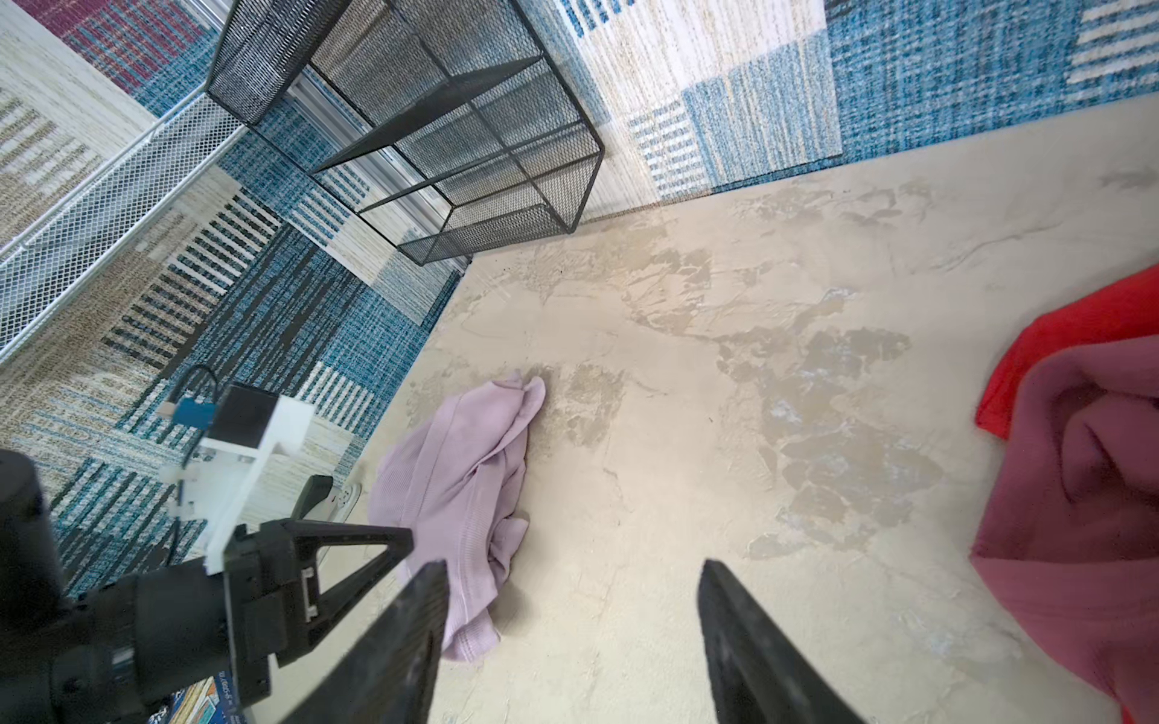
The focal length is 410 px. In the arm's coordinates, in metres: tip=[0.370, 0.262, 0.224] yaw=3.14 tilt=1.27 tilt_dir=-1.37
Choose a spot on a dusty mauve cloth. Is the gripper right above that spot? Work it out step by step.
Dusty mauve cloth: pixel (444, 491)
Going straight down, the gripper lands at: (779, 681)
Error right in the image ≈ -0.233 m
Error up in the image ≈ 0.143 m
Image right, in the arm's axes = (cos(yaw), sin(yaw)) = (cos(3.14), sin(3.14)) = (-1.000, 0.002)
Image up, in the arm's axes = (-sin(yaw), cos(yaw)) = (-0.002, -1.000)
Move = error right × image right + error up × image up = -0.233 × (-1.000, 0.002) + 0.143 × (-0.002, -1.000) = (0.233, -0.143) m
Goal = tip + move = (0.370, 0.262) + (0.233, -0.143) = (0.603, 0.119) m
Distance to move = √(0.233² + (-0.143)²) = 0.273 m
Lined up (within 0.02 m)? 0.273 ≥ 0.02, so no
